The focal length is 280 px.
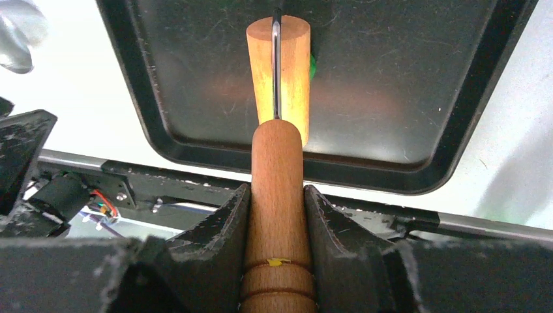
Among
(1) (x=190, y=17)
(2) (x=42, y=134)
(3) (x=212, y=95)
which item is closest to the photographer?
(2) (x=42, y=134)

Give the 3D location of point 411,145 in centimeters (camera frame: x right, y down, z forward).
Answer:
(13.9, -1.2, 29.4)

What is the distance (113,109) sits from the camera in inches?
14.00

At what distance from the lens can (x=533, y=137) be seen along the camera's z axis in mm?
261

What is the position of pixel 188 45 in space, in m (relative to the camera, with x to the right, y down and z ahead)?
(-0.091, -0.112, 0.281)

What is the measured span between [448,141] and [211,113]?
9.91 inches

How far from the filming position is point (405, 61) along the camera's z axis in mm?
245

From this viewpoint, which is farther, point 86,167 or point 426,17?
point 86,167

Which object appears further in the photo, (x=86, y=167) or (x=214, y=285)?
(x=86, y=167)

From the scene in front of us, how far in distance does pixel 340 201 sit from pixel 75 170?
40.8 cm

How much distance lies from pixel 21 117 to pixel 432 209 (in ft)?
1.329

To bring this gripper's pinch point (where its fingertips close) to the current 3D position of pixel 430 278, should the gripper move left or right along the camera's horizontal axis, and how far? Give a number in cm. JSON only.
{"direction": "right", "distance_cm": 1.9}

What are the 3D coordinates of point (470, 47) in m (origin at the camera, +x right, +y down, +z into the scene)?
(0.157, -0.090, 0.228)

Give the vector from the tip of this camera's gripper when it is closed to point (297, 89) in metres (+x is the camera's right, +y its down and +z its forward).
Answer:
(0.013, -0.062, 0.037)

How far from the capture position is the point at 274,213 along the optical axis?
4.57 inches

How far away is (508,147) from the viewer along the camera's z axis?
27.2 cm

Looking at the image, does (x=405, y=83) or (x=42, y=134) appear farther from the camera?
(x=405, y=83)

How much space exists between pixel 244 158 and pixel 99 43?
0.202 m

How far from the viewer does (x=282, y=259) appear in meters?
0.102

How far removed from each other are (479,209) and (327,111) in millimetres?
217

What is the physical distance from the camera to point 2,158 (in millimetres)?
187

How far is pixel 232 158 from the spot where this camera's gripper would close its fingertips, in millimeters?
206

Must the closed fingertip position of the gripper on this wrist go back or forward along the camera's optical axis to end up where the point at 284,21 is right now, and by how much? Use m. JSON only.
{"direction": "forward", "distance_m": 0.029}

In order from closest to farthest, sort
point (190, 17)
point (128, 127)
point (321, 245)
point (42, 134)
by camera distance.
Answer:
point (321, 245) < point (42, 134) < point (190, 17) < point (128, 127)

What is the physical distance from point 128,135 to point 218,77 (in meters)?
0.171

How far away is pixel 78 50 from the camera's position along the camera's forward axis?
312mm

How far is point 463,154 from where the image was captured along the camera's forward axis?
0.859ft
